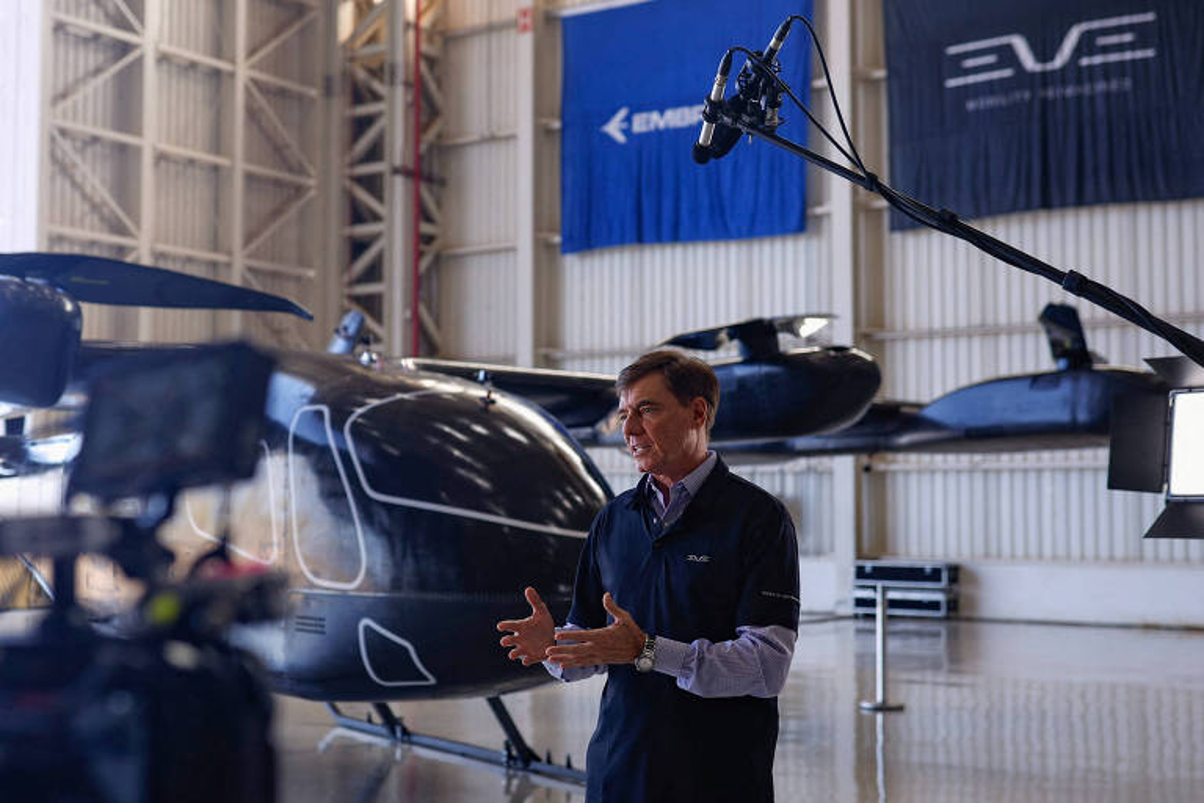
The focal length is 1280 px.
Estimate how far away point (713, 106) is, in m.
3.01
